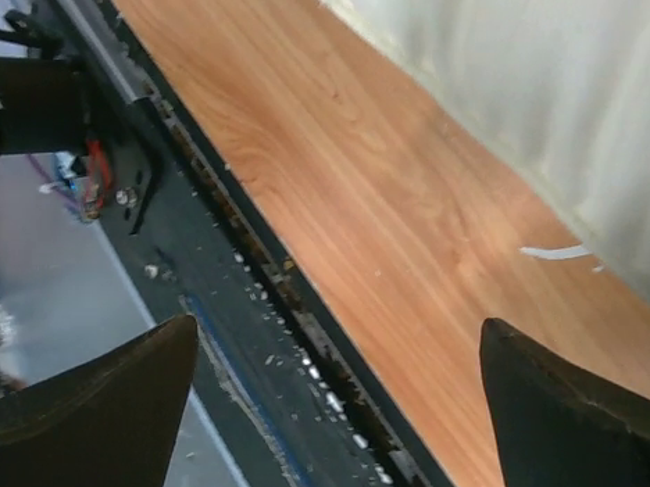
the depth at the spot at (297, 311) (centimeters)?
Close to 29.3 cm.
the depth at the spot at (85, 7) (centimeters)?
Close to 38.9 cm.
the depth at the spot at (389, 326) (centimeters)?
Close to 23.7 cm.
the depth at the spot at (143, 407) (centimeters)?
Close to 11.6 cm.
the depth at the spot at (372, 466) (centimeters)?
Close to 26.2 cm.
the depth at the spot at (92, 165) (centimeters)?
Close to 40.1 cm.
